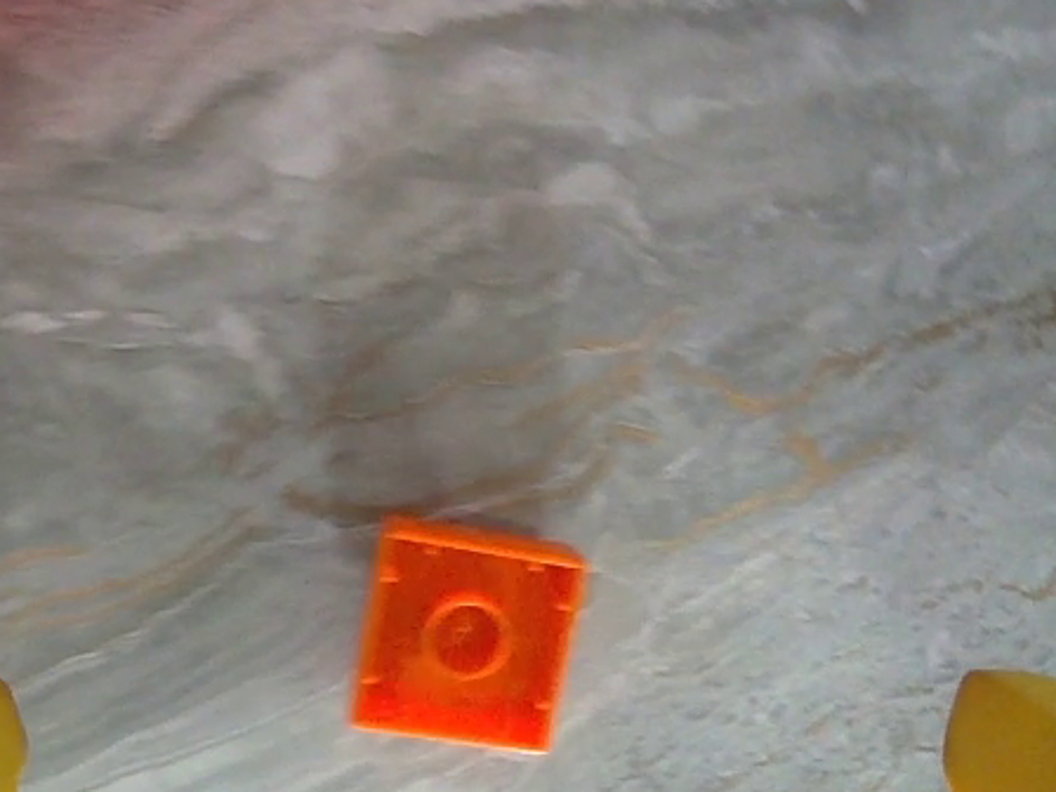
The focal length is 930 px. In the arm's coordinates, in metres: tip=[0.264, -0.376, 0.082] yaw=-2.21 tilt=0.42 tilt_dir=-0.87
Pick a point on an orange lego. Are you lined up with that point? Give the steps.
Orange lego: at (472, 609)
Spot straight below the gripper: (446, 599)
Gap right in the picture ≈ 0.004 m
Gap up in the picture ≈ -0.002 m
Picture right, in the arm's axes = (cos(yaw), sin(yaw)) = (cos(-2.21), sin(-2.21)) = (-0.597, -0.803)
Picture up, in the arm's axes = (-sin(yaw), cos(yaw)) = (0.803, -0.597)
Move = gap right × picture right + gap up × picture up = 0.004 × (-0.597, -0.803) + (-0.002) × (0.803, -0.597) = (-0.004, -0.002) m
New position = tip + move = (0.264, -0.376) + (-0.004, -0.002) = (0.260, -0.378) m
Length of the move = √((-0.004)² + (-0.002)²) = 0.004 m
Lined up (within 0.02 m)? 0.004 < 0.02, so yes
